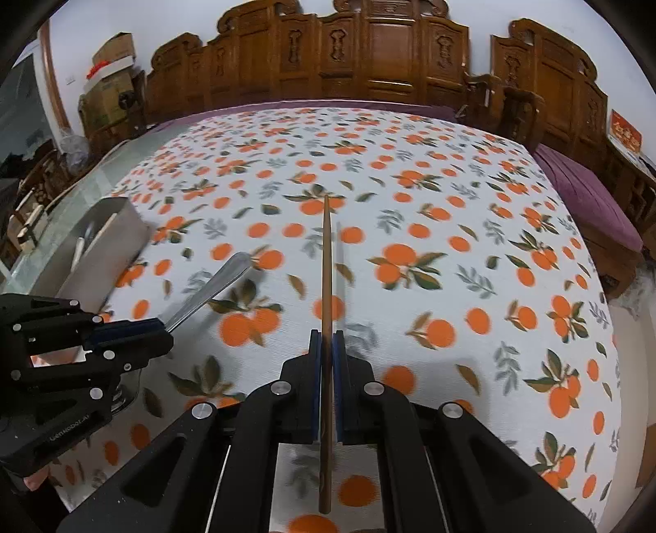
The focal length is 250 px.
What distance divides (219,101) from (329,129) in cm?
123.9

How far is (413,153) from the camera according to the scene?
1.025 feet

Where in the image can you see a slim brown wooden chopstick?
[327, 267]

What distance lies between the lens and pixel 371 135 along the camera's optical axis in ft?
1.179

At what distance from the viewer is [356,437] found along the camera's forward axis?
0.067 meters

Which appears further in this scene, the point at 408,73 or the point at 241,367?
the point at 408,73

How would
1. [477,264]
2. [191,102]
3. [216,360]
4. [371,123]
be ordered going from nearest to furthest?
[216,360] < [477,264] < [371,123] < [191,102]

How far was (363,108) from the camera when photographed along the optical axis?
0.813m

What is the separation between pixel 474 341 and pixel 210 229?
0.256 metres

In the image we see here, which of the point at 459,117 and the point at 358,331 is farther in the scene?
the point at 459,117

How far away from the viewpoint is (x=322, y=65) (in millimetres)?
874

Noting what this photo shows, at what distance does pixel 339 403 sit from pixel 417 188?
9.72 inches

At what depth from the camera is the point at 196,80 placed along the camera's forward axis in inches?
41.40

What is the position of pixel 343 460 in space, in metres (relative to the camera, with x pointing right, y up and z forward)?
(0.009, -0.100, 0.111)

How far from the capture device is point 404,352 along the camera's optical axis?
0.489 ft

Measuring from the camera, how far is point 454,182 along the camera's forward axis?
264 mm

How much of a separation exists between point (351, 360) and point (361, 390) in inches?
0.78

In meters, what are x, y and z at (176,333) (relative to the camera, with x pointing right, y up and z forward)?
(-0.115, -0.044, 0.166)
